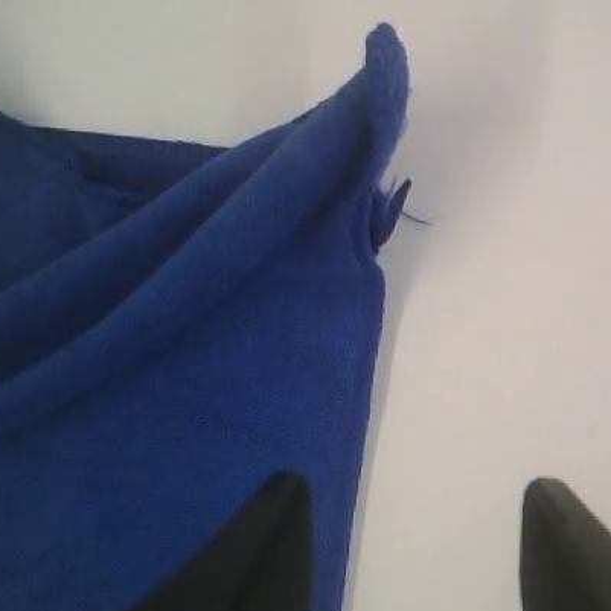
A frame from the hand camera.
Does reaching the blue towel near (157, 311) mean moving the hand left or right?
The blue towel near (157, 311)? left.
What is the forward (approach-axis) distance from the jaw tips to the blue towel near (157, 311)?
It's 5 inches.
